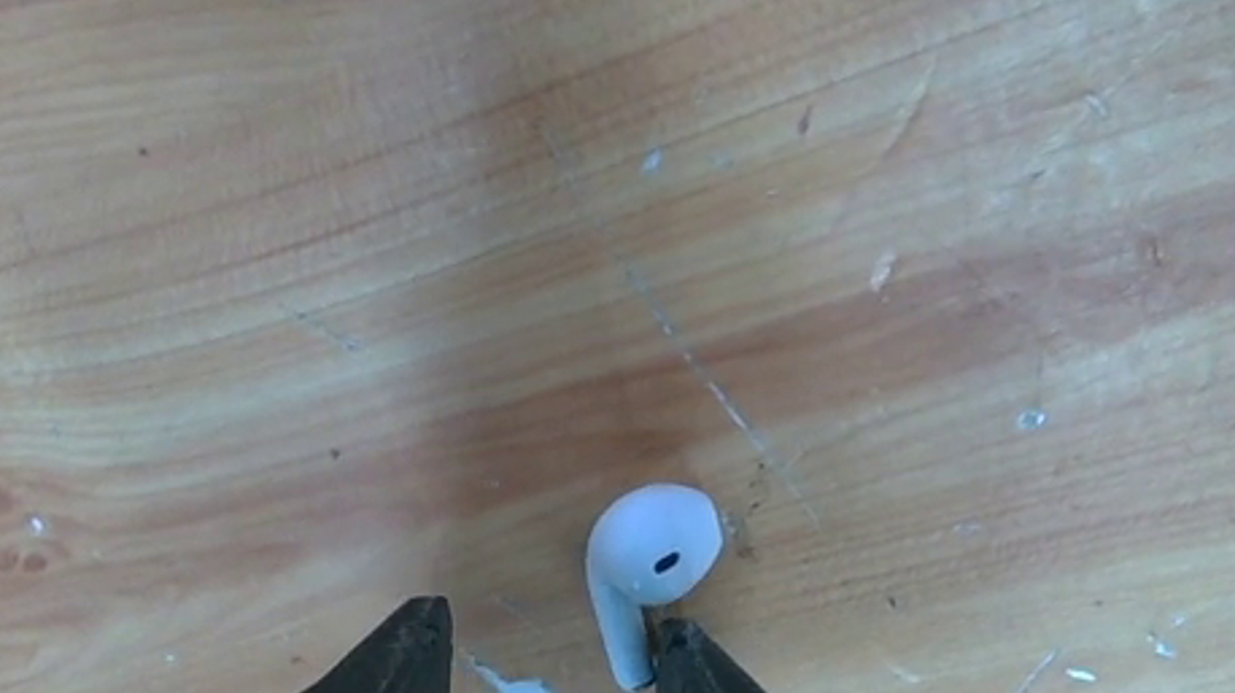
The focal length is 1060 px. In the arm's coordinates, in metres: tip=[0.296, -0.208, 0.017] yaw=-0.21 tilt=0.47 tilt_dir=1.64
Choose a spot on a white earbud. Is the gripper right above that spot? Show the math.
White earbud: pixel (656, 540)
Where the gripper would land: (549, 619)
Error right in the image ≈ 0.015 m
Error up in the image ≈ 0.016 m
Image right, in the arm's axes = (cos(yaw), sin(yaw)) = (cos(-0.21), sin(-0.21)) = (0.978, -0.208)
Image up, in the arm's axes = (-sin(yaw), cos(yaw)) = (0.208, 0.978)
Move = error right · image right + error up · image up = 0.015 · (0.978, -0.208) + 0.016 · (0.208, 0.978) = (0.018, 0.013) m
New position = tip + move = (0.296, -0.208) + (0.018, 0.013) = (0.314, -0.195) m
Length of the move = √(0.018² + 0.013²) = 0.022 m
Lined up (within 0.02 m)? 0.022 ≥ 0.02, so no
